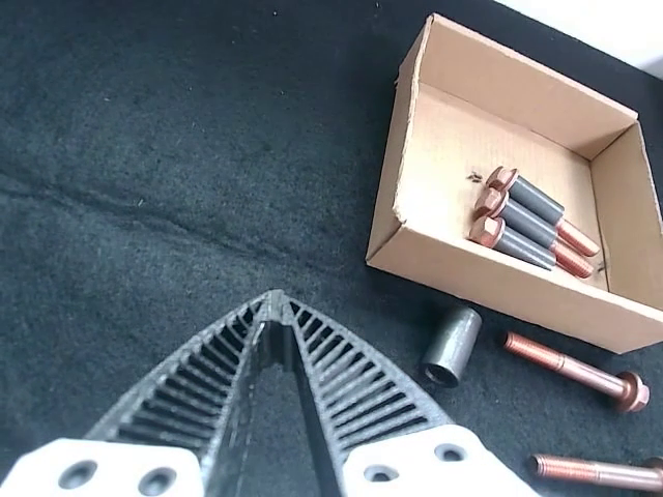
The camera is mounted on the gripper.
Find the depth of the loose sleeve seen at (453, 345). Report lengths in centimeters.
20 cm

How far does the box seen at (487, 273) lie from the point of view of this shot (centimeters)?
21 cm

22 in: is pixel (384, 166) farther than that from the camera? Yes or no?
no

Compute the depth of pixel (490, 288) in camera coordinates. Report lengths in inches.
9 in

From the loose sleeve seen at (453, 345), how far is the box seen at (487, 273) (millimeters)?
34 mm

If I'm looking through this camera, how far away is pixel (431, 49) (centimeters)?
27 cm

